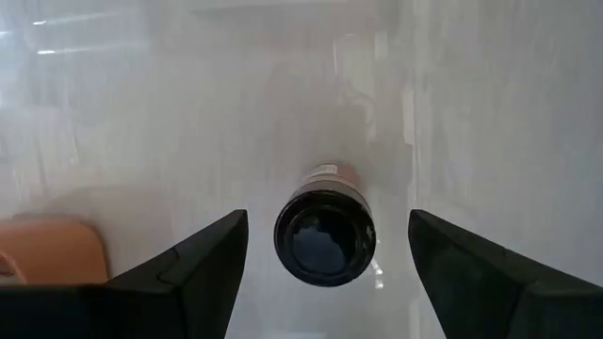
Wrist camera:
1. What's the approach-axis offset to the spice jar seen at (325, 239) from the fingertips in centimetres?
The forward distance from the fingertips along the tool axis to the spice jar seen at (325, 239) is 1.4 centimetres.
2. distance left right from fingers to the spice jar seen at (325, 239) in centimetres?
The left/right gap between the gripper fingers and the spice jar seen at (325, 239) measures 0.1 centimetres left.
3. Give the up/down error between the gripper's forward axis and the spice jar seen at (325, 239), measured in the wrist camera view. Use centimetres.
The gripper's vertical error to the spice jar seen at (325, 239), expressed in its own frame, is 1.5 centimetres down.
